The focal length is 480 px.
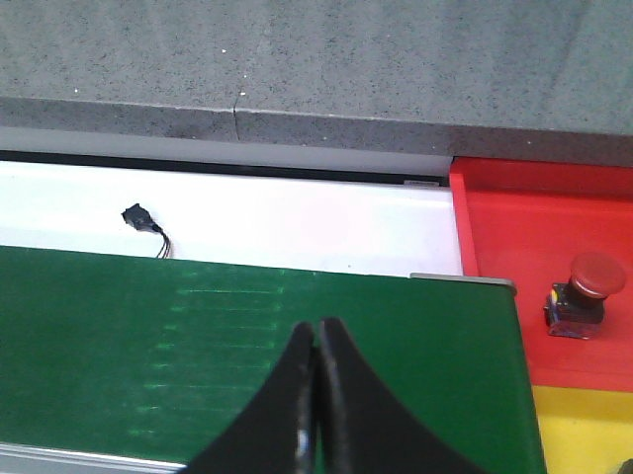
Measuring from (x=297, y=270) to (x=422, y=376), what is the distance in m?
0.120

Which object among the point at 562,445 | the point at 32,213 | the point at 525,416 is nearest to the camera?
the point at 525,416

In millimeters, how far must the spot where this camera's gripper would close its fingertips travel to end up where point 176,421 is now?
226

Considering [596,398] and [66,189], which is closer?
[596,398]

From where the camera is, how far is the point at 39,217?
50.6cm

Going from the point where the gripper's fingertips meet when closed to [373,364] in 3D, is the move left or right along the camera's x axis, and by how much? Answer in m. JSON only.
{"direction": "right", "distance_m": 0.035}

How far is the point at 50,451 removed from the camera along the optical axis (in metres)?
0.296

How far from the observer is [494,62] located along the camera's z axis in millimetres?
519

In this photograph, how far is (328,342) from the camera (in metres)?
0.099

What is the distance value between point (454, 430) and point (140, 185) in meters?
0.406

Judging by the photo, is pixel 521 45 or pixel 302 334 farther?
pixel 521 45

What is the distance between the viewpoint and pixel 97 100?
1.580ft

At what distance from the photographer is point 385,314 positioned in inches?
13.72

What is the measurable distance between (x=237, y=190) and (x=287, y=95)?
4.62 inches

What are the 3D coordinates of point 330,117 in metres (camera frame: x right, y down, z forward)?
(0.011, -0.105, 0.462)

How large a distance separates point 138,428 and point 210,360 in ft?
0.188

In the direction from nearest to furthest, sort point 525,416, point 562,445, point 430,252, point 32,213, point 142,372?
1. point 525,416
2. point 142,372
3. point 562,445
4. point 430,252
5. point 32,213

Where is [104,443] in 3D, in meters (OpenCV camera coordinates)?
(-0.130, 0.132, 0.296)

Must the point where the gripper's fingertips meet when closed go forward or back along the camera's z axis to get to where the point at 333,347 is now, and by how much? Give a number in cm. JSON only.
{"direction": "back", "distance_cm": 2.0}

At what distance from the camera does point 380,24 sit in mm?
579

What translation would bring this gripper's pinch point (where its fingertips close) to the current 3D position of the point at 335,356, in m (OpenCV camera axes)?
(0.002, -0.007, -0.024)

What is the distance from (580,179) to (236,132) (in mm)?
347

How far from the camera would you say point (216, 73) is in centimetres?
51.1

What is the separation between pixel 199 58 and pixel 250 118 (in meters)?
0.115

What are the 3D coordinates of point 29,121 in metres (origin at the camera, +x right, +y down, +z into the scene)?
(-0.306, -0.110, 0.514)

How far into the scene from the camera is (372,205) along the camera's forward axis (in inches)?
20.19
